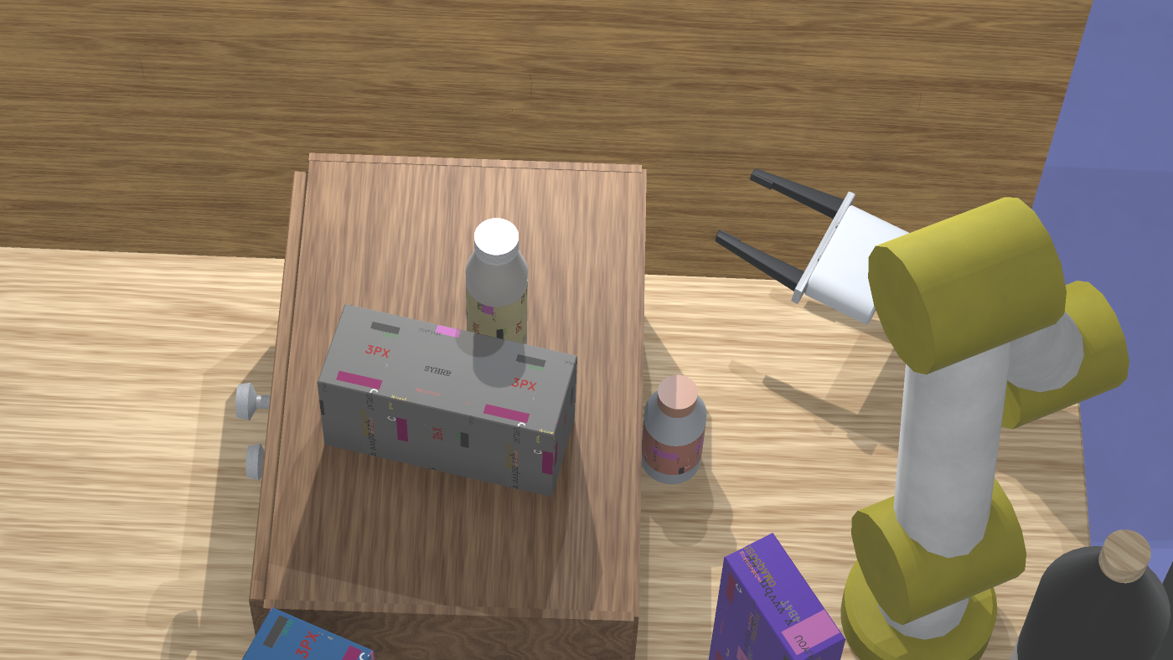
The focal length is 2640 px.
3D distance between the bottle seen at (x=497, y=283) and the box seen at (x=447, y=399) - 9 cm.
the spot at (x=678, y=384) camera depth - 197 cm.
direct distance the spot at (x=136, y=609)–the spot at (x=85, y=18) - 54 cm.
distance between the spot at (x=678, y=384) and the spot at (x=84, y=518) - 46 cm.
